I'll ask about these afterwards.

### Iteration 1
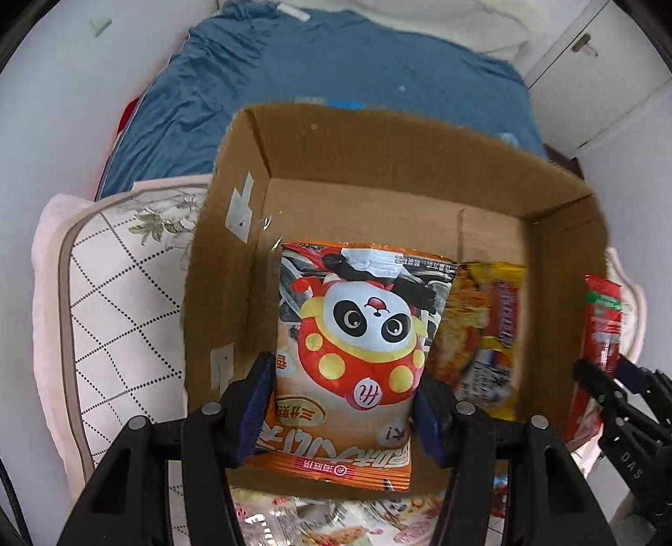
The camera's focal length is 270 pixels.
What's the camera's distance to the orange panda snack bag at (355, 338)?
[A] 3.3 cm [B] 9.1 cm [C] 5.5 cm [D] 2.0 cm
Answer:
B
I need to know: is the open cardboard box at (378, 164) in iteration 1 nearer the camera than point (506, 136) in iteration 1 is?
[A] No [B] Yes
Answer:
B
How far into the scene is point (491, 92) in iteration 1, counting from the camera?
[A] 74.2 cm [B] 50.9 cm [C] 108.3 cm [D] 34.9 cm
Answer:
A

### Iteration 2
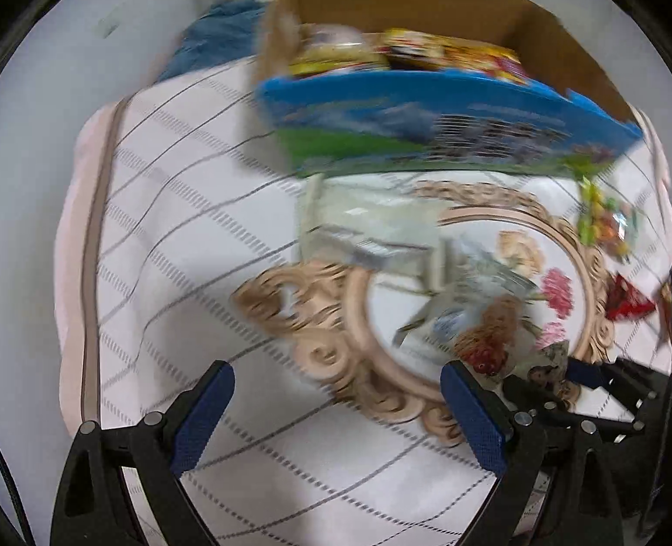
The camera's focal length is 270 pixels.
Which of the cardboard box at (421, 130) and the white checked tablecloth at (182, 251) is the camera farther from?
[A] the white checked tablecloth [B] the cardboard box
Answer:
A

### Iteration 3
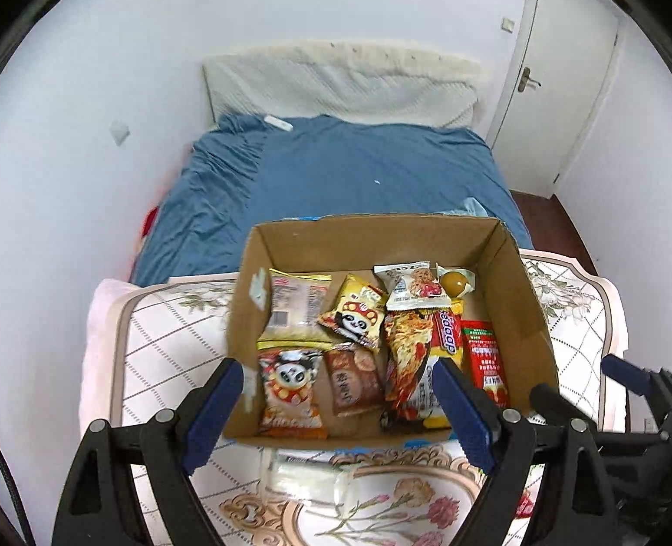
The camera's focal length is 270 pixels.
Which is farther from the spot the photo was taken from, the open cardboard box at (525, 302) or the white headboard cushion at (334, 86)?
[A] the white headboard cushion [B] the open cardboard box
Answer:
A

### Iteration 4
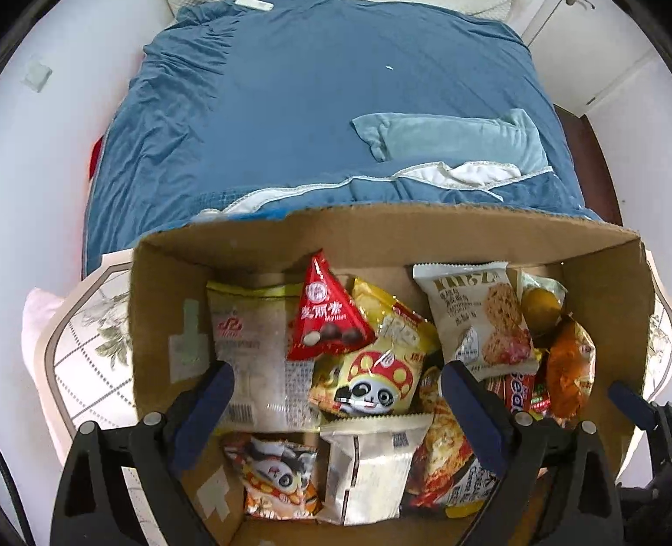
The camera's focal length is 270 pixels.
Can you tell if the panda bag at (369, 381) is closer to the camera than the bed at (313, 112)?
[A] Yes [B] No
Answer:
A
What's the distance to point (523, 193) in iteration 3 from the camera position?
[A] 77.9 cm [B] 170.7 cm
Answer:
B
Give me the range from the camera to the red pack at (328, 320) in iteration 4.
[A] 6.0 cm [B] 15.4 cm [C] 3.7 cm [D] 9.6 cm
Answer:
B
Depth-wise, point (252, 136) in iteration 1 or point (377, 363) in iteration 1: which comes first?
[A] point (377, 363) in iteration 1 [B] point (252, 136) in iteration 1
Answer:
A
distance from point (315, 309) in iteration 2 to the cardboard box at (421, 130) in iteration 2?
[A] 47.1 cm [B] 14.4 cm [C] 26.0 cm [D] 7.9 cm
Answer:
B
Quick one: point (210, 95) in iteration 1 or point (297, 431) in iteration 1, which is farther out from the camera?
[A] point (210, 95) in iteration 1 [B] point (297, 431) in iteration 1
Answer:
A
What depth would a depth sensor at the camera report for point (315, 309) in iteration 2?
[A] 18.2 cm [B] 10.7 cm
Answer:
A
